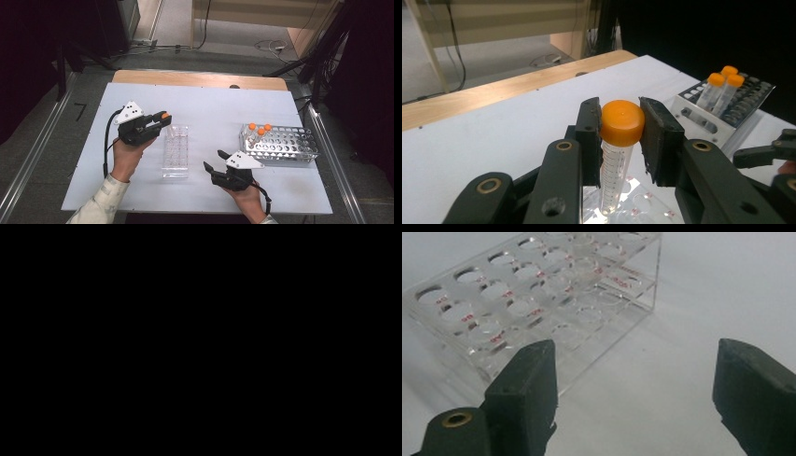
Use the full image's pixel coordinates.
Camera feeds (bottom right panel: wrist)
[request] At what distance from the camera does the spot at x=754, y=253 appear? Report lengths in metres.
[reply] 0.320 m.
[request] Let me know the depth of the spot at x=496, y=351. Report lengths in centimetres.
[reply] 14.2 cm.
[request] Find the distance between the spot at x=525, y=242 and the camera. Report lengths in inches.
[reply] 8.4 in.
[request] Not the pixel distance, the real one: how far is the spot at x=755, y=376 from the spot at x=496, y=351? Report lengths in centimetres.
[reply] 11.0 cm.
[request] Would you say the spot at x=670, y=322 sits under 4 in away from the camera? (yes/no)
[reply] No.
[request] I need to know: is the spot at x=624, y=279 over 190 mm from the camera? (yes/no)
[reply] Yes.
